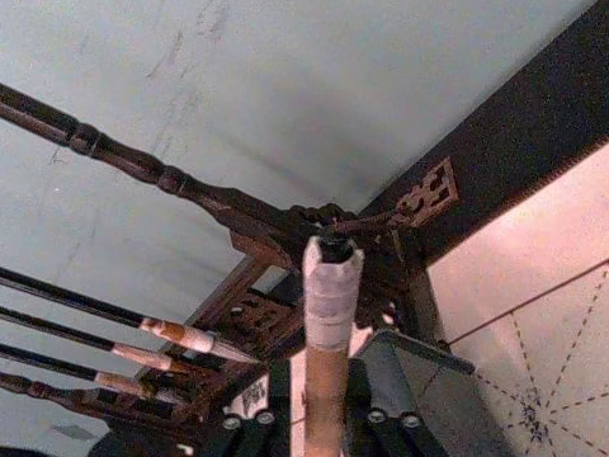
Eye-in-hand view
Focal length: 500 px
Quick check: how far is the spot at (566, 269) from the spot at (279, 79)?
A) 11.4 in
B) 5.3 in
C) 7.8 in
Answer: C
I'm trying to figure out if the spot at (118, 382) or the spot at (409, 26) is closer to the camera. Which?
A) the spot at (118, 382)
B) the spot at (409, 26)
Answer: B
Could you estimate how far the spot at (51, 366) is from the camera?
A) 12.7 in
B) 6.2 in
C) 1.5 in
D) 3.0 in
Answer: A
